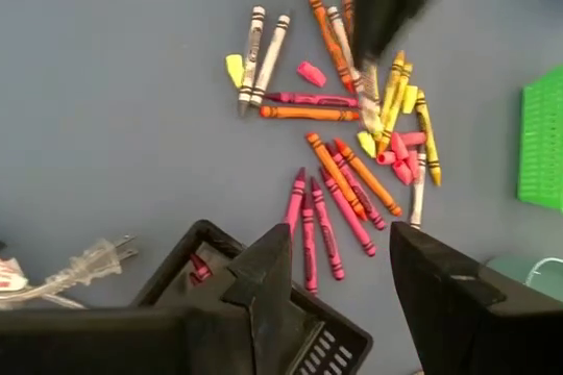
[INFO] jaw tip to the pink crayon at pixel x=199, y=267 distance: 17.3 cm
